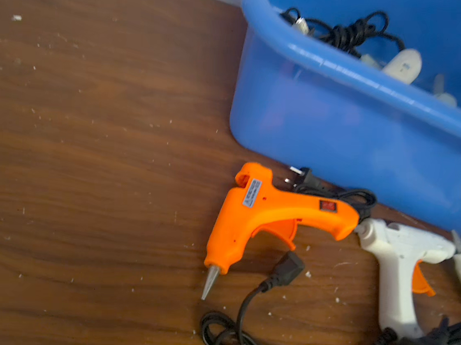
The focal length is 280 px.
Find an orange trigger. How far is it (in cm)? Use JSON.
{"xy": [421, 288], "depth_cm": 26.4}
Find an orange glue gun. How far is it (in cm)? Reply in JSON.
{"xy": [260, 207], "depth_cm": 22.8}
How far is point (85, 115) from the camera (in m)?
0.254
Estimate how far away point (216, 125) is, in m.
0.292
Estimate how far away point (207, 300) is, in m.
0.218
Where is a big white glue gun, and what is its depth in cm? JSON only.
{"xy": [402, 245], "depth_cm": 26.6}
